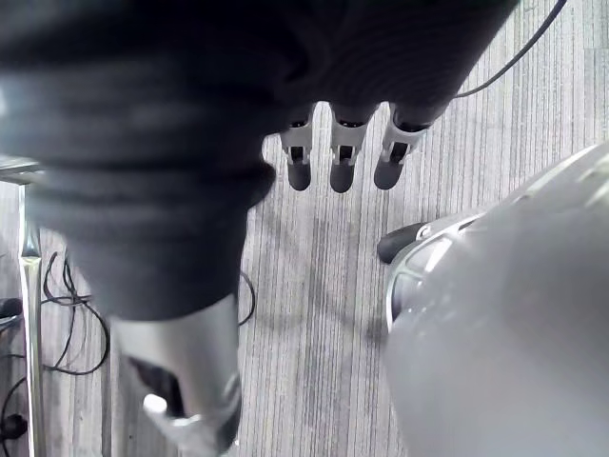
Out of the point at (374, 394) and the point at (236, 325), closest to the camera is the point at (236, 325).
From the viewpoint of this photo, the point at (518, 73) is 55 centimeters away.
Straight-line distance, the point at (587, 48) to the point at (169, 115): 83 centimeters.
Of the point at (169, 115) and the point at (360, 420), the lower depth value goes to the point at (169, 115).
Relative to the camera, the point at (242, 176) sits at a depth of 6 centimeters.
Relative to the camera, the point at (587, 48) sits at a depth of 53 centimeters.
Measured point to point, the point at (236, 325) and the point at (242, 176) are 4 centimeters apart.
